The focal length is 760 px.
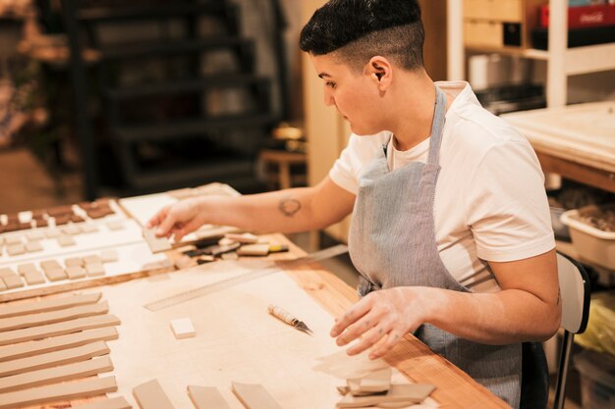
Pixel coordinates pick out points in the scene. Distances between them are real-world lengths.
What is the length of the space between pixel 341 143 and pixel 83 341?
9.42 feet

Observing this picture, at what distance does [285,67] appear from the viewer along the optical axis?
21.4 feet

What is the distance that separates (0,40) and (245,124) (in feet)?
13.3

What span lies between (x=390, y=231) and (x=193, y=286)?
516mm

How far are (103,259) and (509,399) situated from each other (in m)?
1.06

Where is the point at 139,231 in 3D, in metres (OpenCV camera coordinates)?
(-0.49, 0.08, 2.21)

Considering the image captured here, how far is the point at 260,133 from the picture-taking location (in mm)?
6523

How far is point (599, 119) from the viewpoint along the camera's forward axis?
274 centimetres

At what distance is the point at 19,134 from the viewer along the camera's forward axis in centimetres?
820

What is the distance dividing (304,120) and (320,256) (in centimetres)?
449

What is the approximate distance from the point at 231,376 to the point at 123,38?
18.3ft

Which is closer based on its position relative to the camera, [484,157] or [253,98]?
[484,157]

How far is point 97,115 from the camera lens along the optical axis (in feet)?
22.2

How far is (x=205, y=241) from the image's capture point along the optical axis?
2082mm

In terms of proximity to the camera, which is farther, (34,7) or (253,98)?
(34,7)

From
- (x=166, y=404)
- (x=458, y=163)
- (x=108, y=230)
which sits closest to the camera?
(x=166, y=404)

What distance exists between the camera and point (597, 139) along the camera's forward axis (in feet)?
7.98

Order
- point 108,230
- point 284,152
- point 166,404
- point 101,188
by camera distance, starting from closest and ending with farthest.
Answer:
point 166,404
point 108,230
point 284,152
point 101,188

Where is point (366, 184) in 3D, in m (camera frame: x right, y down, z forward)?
(0.13, -0.04, 1.67)

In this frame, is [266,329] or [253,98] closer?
[266,329]

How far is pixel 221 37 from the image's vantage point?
20.1 feet

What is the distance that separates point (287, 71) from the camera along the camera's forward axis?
661 centimetres

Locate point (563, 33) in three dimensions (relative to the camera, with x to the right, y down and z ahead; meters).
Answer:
(1.00, -0.67, 2.98)
